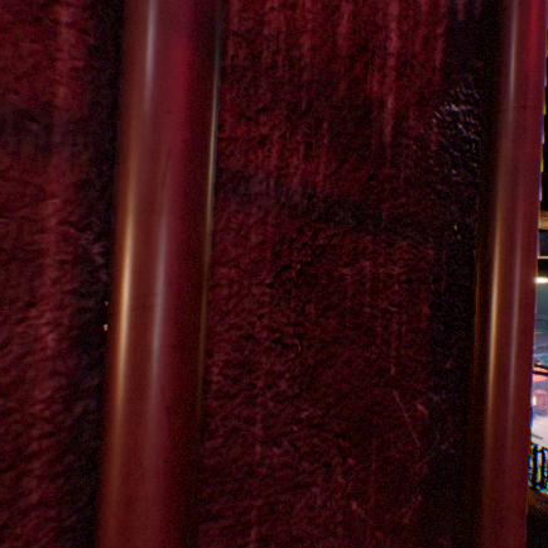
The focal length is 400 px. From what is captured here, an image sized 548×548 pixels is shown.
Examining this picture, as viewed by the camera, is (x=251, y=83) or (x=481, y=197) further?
(x=481, y=197)

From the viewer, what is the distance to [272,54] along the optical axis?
1.12m

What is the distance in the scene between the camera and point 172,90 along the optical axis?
0.75 metres

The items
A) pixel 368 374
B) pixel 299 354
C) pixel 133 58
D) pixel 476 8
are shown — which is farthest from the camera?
pixel 476 8

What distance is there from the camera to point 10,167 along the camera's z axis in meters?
0.90

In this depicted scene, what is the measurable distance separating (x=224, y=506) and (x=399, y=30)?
1.55 metres

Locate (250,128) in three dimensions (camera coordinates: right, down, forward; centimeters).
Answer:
(-6, -40, 110)

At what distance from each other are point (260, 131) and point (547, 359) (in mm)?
31027

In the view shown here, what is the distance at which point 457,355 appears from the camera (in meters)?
1.47

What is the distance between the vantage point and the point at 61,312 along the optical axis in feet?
3.11

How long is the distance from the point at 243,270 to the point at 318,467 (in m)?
0.65

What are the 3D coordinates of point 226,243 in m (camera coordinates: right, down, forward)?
(-0.12, -0.08, 1.09)

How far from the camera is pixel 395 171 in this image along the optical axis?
1.31 meters

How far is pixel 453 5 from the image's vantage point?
1.39 meters

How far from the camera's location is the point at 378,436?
1326 mm

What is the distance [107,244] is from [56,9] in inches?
20.5

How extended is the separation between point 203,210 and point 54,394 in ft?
1.77

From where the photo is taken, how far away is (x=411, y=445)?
4.55 ft

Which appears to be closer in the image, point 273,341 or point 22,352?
point 22,352

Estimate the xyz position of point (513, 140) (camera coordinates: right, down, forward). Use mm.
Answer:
(752, -419, 1189)

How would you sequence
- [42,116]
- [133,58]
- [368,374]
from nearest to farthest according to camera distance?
1. [133,58]
2. [42,116]
3. [368,374]

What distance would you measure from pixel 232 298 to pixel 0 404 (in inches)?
21.2

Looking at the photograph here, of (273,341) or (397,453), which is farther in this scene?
(397,453)
